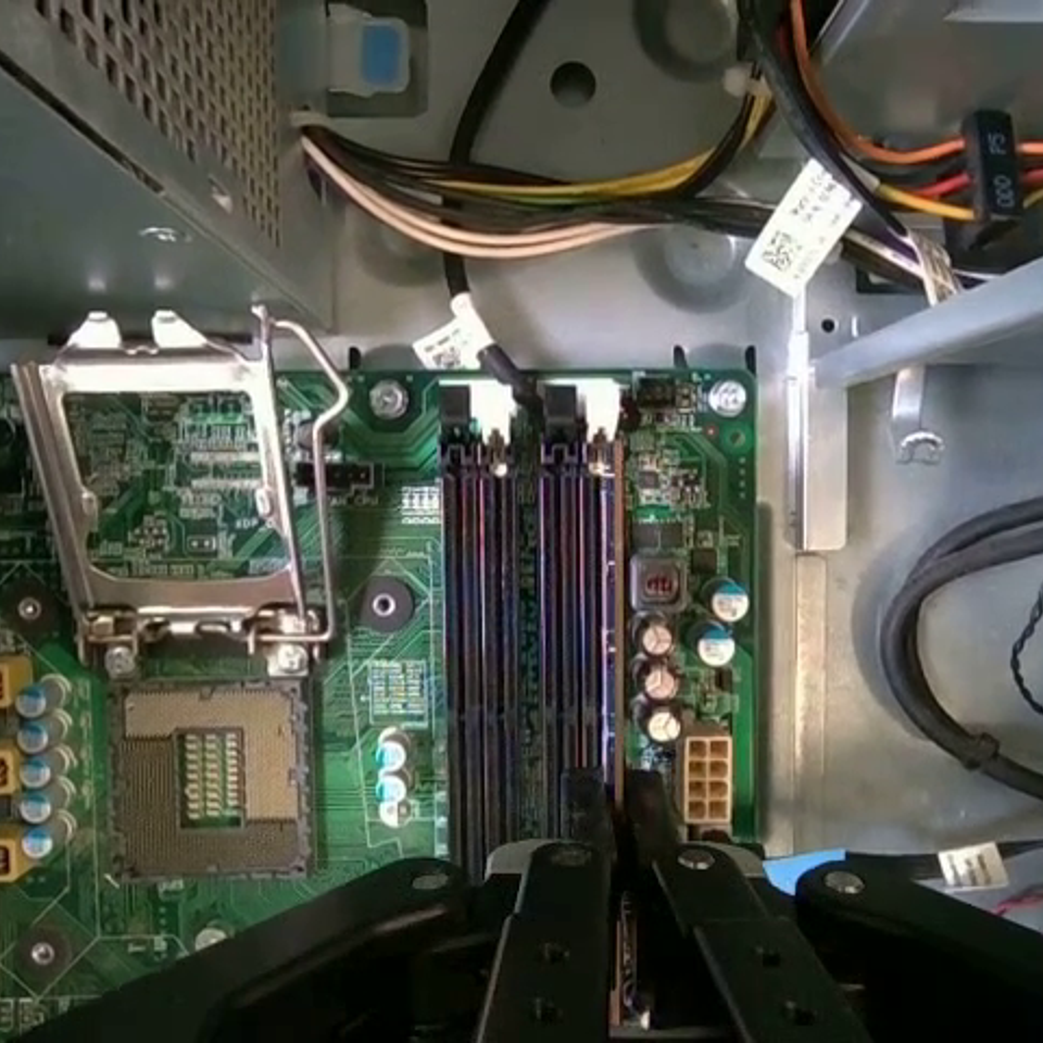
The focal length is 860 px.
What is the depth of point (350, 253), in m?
0.189
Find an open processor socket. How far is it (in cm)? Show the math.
Location: (209, 770)
Edges: (113, 781), (309, 775)
Apparent size = sqrt((309 - 113)**2 + (781 - 775)**2) = 196 px
Real size ~ 4.2 cm
Depth = focal length * real size / apparent size = 860 * 4.2 / 196 = 18.4 cm
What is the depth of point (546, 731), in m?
0.182
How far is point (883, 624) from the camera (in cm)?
20.0
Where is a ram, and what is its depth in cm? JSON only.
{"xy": [605, 626], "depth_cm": 17.8}
